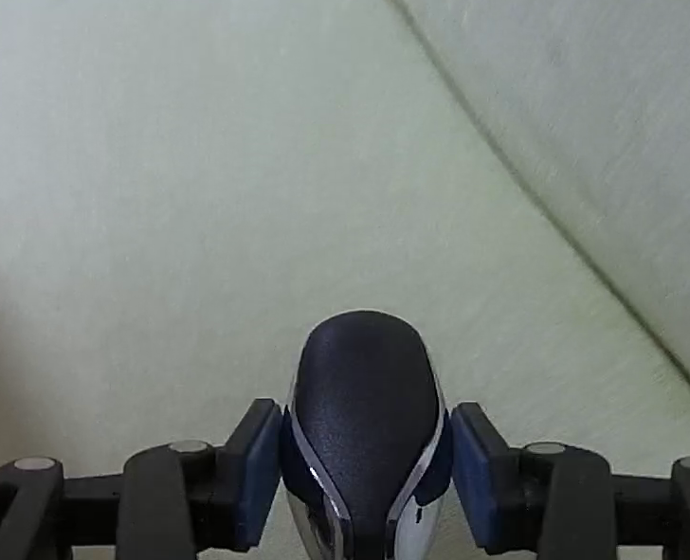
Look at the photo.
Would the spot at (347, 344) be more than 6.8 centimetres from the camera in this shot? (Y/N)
Y
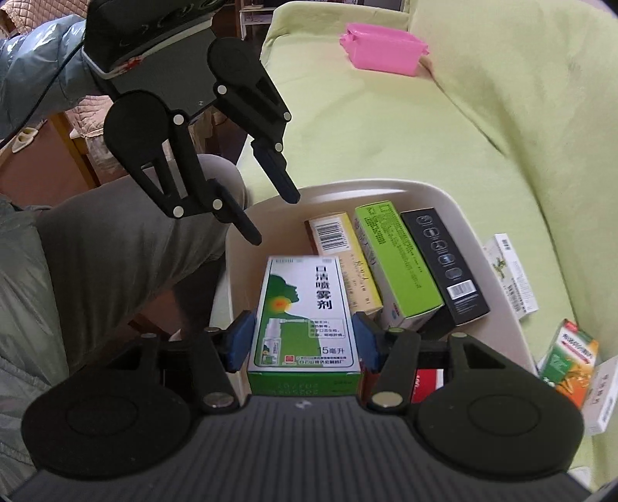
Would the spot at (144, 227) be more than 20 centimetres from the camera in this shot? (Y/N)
Y
